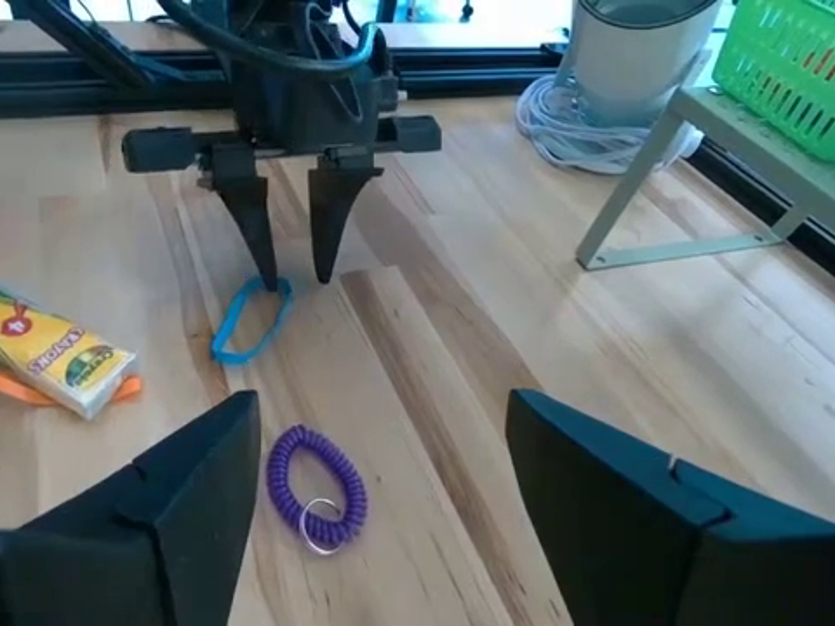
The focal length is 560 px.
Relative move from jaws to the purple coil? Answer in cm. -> To get to the purple coil: 1.5 cm left, 12.6 cm down and 10.6 cm forward.
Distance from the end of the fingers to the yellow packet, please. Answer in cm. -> roughly 24.4 cm
